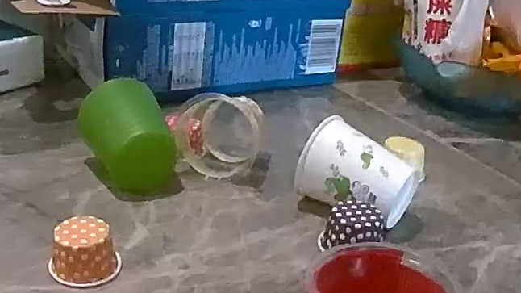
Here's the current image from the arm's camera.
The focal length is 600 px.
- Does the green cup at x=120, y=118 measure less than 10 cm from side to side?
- yes
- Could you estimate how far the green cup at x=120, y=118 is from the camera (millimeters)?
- around 462 mm
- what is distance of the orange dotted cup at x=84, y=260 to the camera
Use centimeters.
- around 36.1 cm
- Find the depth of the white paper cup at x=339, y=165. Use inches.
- around 17.7 in
